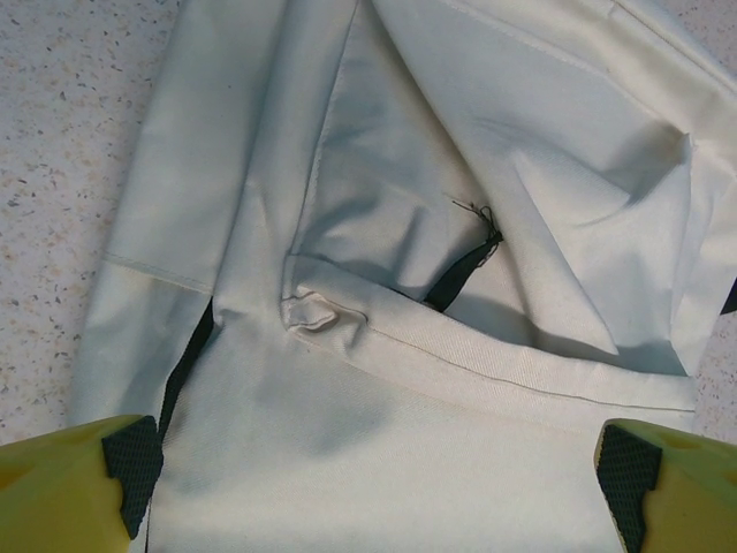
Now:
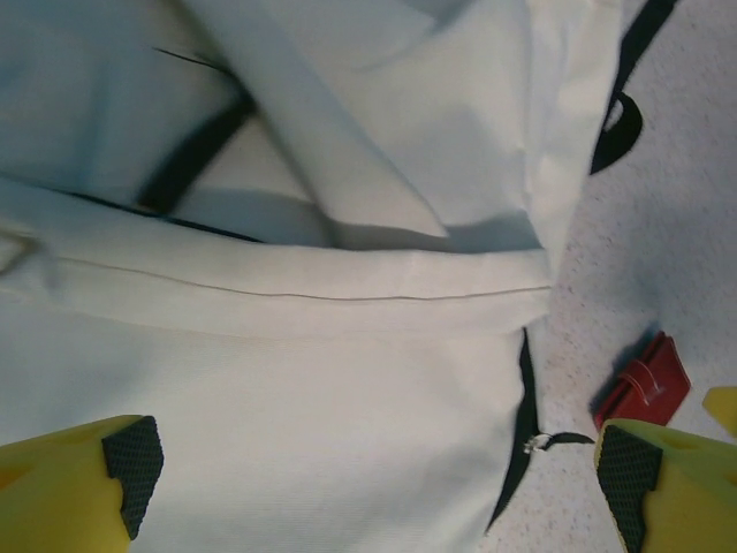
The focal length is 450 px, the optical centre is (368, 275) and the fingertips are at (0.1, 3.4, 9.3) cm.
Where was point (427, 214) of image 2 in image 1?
[605, 335]
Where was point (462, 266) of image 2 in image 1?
[630, 381]
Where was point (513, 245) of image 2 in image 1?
[664, 369]
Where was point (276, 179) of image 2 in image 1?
[505, 293]
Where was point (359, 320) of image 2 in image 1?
[547, 410]
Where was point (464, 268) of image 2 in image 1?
[632, 383]
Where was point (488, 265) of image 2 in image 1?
[650, 384]
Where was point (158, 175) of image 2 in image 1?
[439, 283]
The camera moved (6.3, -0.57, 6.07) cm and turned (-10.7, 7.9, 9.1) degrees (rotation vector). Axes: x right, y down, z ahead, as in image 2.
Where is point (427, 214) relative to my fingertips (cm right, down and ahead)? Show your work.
Match in image 1: (605, 335)
Lens distortion: small
With the camera's turn undone = (605, 335) rotated by (10.7, -7.9, -9.1) degrees = (530, 219)
Shift in x = 530 - 427 = 103 px
Pixels from centre = 530 - 368 = 162 px
Depth = (focal length * move right - pixels from centre * move ahead) / shift = (450 * 6.3 - 162 * 6.07) / 103 = (2835 - 983.34) / 103 = 1851.66 / 103 = 18.0 cm
Right of the camera = (x - centre x) * depth / focal length = (427 - 368) * 18.0 / 450 = 2.4 cm
Down from the camera = (y - centre y) * depth / focal length = (214 - 275) * 18.0 / 450 = -2.4 cm
Offset = (right, down, depth) - fingertips = (2.4, -2.4, 18.0) - (0.1, 3.4, 9.3) = (2.3, -5.8, 8.7) cm
Between the fingers? no
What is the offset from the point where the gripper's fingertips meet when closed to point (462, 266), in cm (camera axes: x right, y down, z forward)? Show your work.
Match in image 1: (630, 381)
Lens distortion: small
With the camera's turn undone = (630, 381) rotated by (10.7, -7.9, -9.1) degrees = (555, 257)
Shift in x = 555 - 462 = 93 px
Pixels from centre = 555 - 368 = 187 px
Depth = (focal length * move right - pixels from centre * move ahead) / shift = (450 * 6.3 - 187 * 6.07) / 93 = (2835 - 1135.09) / 93 = 1699.91 / 93 = 18.3 cm
Right of the camera = (x - centre x) * depth / focal length = (462 - 368) * 18.3 / 450 = 3.8 cm
Down from the camera = (y - centre y) * depth / focal length = (266 - 275) * 18.3 / 450 = -0.4 cm
Offset = (right, down, depth) - fingertips = (3.8, -0.4, 18.3) - (0.1, 3.4, 9.3) = (3.7, -3.8, 9.0) cm
Between the fingers? no
